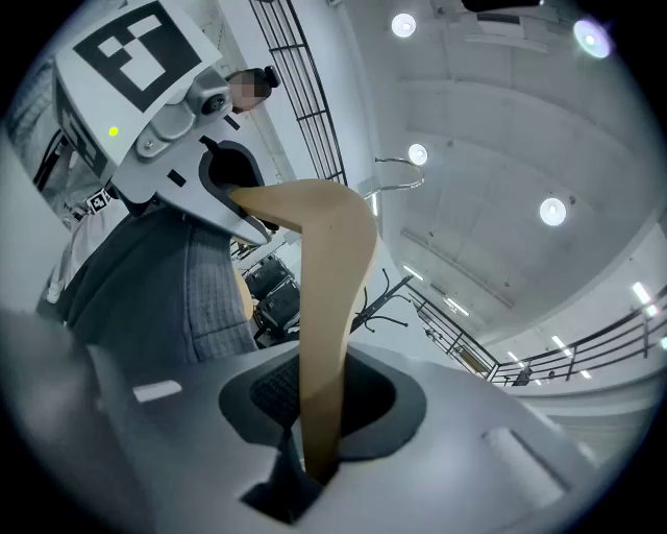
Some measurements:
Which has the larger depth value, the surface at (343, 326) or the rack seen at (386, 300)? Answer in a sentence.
Of the surface at (343, 326) and the rack seen at (386, 300), the one with the larger depth is the rack seen at (386, 300).

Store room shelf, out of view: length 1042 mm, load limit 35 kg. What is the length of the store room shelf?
The store room shelf is 1042 mm long.

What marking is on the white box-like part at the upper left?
a black square with a white blocky pattern inside

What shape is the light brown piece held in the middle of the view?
It is a long, flat piece with a sharp rounded bend near the top.

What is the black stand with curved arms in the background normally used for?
hanging coats or hats

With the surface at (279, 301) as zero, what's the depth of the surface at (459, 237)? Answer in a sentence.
Behind the surface at (279, 301), at a greater camera distance, sits the surface at (459, 237), by 1.05 meters.

